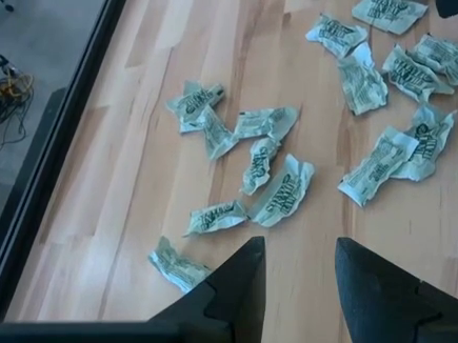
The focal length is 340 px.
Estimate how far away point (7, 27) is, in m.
2.997
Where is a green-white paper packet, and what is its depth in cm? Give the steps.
Pixel: (278, 203)
Endpoints: (262, 225), (305, 162)
Apparent size = sqrt((305 - 262)^2 + (225 - 162)^2) = 76 px
Actual size ≈ 5.6 cm
Distance from the camera = focal length * actual size / apparent size = 340 * 5.6 / 76 = 25.1 cm
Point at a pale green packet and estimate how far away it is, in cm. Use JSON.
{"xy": [432, 124], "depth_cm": 22.3}
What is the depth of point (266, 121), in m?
0.287
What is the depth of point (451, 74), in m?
0.232
